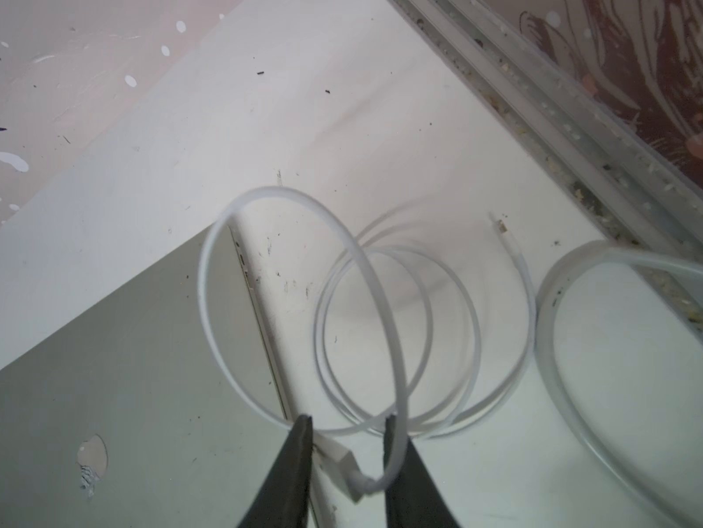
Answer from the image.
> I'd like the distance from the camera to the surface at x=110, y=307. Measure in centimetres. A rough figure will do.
23 centimetres
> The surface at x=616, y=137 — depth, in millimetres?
202 millimetres
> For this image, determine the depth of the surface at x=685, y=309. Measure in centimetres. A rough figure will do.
14 centimetres
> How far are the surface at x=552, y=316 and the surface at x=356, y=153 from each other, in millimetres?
146 millimetres
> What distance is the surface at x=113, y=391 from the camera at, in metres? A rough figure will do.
0.21 metres
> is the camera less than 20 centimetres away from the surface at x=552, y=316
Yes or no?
yes
